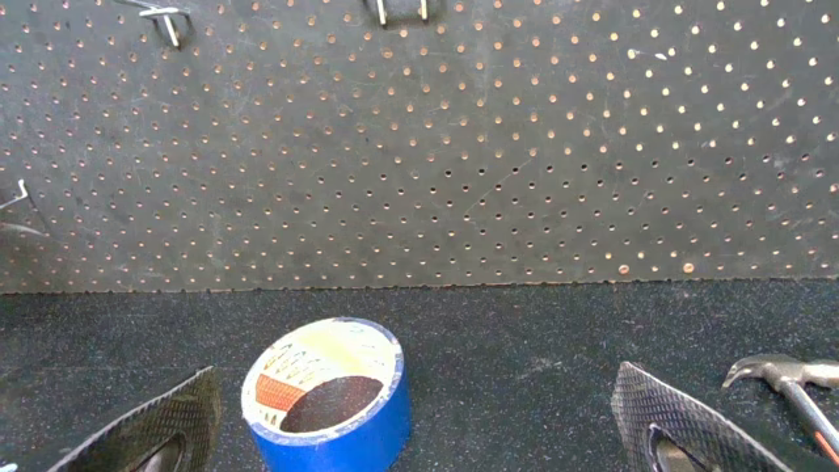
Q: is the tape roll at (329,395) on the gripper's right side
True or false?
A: False
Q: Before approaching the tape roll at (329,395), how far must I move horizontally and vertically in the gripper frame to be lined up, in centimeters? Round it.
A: 6 centimeters to the left / 15 centimeters down
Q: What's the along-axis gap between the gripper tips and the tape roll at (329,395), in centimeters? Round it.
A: Roughly 13 centimeters
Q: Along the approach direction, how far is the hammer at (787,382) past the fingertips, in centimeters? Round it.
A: Roughly 11 centimeters
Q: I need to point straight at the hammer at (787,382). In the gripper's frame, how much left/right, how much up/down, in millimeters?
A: 211 millimeters to the right / 115 millimeters down
